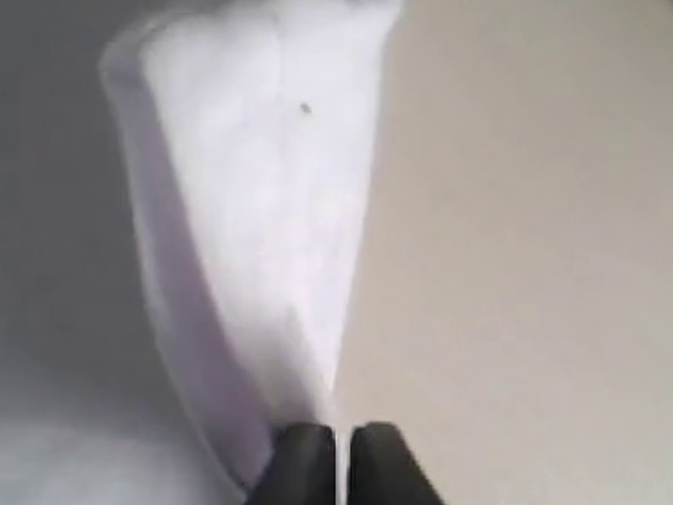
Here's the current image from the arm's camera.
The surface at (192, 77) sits 12.0 centimeters from the camera.
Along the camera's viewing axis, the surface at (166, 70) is 11.8 centimeters out.
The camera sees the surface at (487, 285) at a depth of 15.0 centimeters.
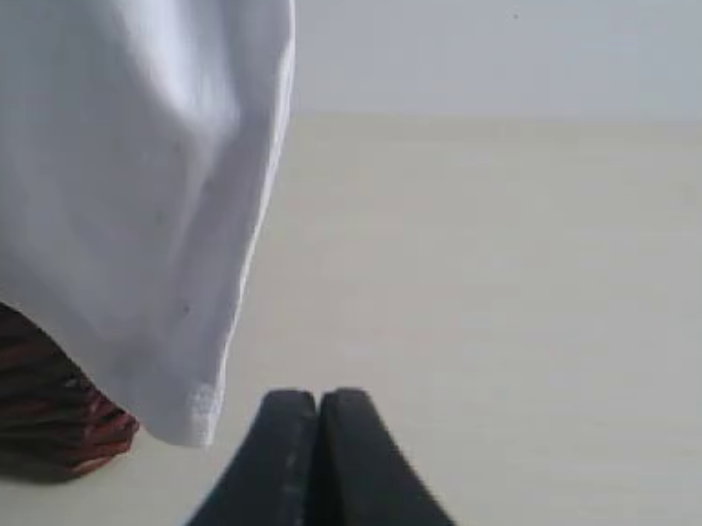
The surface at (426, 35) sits 66.2 centimeters from the camera.
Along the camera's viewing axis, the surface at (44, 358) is 34.7 centimeters out.
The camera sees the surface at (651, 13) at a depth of 65.3 centimeters.
